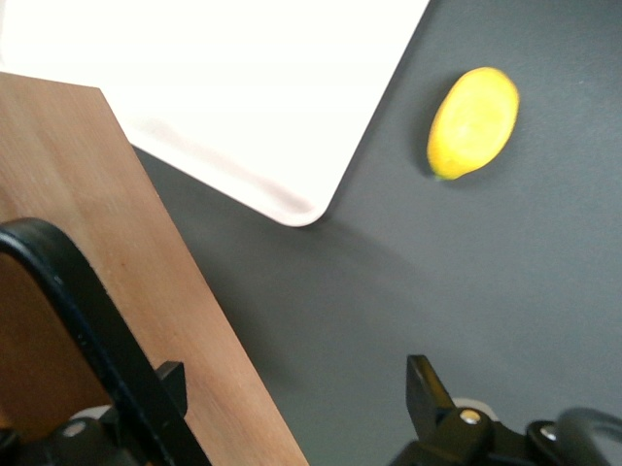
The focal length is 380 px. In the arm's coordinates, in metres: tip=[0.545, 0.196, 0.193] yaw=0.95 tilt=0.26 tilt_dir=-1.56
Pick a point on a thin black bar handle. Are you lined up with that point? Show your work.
Thin black bar handle: pixel (77, 320)
Spot straight below the gripper: (352, 228)
Gap right in the image ≈ -0.039 m
Gap up in the image ≈ 0.047 m, ignoring height (the point only appears below the landing spot because of the viewpoint)
Image right, in the arm's axes = (cos(yaw), sin(yaw)) = (cos(0.95), sin(0.95)) = (0.582, 0.813)
Image up, in the arm's axes = (-sin(yaw), cos(yaw)) = (-0.813, 0.582)
Move = gap right × image right + gap up × image up = -0.039 × (0.582, 0.813) + 0.047 × (-0.813, 0.582) = (-0.061, -0.004) m
Goal = tip + move = (0.545, 0.196) + (-0.061, -0.004) = (0.484, 0.192) m
Distance to move = √((-0.061)² + (-0.004)²) = 0.061 m
Lined up (within 0.02 m)? 0.061 ≥ 0.02, so no
